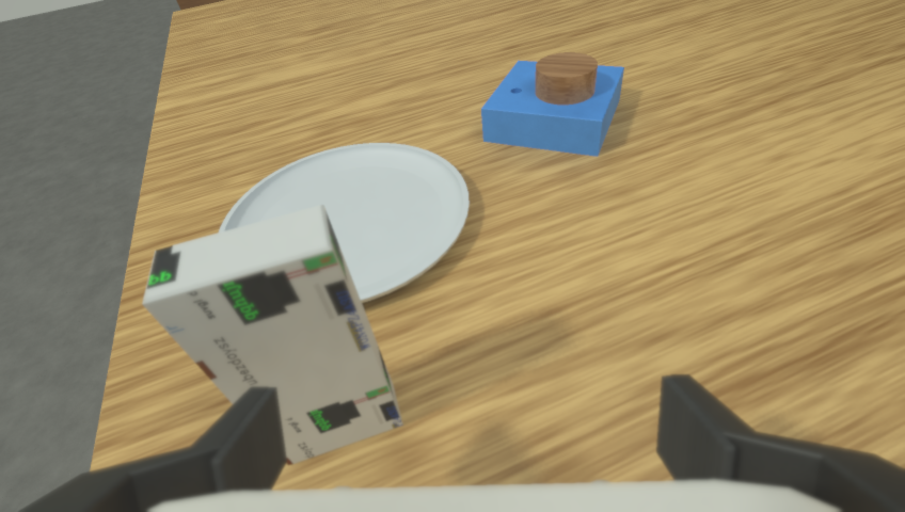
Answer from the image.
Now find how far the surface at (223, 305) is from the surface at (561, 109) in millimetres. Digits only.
246
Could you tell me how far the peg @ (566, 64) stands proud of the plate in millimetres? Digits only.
18
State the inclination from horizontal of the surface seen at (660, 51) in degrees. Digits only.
0
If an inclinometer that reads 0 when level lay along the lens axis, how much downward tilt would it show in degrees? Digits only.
44
